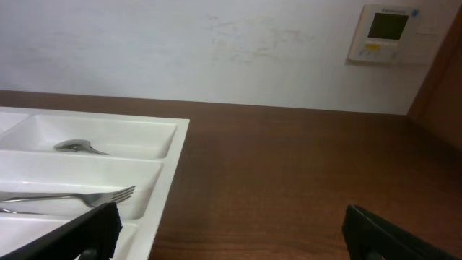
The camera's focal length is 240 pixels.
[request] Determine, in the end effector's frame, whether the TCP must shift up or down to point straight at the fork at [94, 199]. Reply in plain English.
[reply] It's down in the gripper's frame.
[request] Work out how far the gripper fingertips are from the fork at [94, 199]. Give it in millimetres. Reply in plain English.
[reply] Distance from the fingertips to the fork at [94, 199]: 280 mm.
